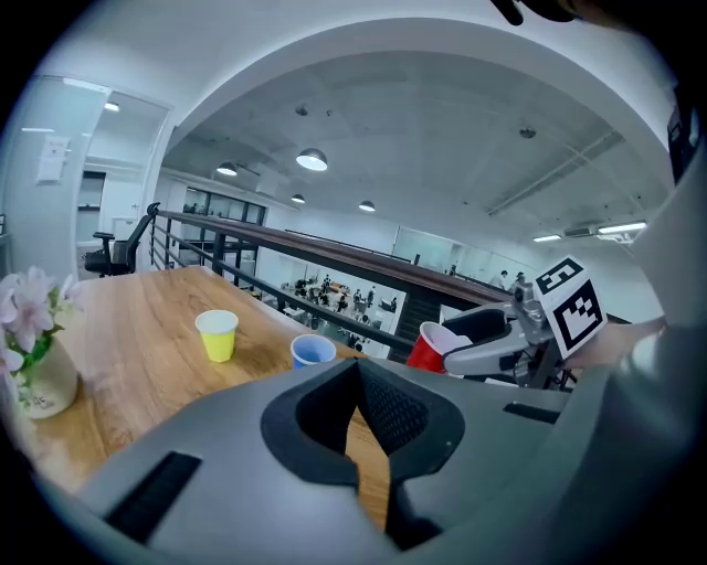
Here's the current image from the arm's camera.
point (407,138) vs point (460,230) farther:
Point (460,230)
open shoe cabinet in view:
0
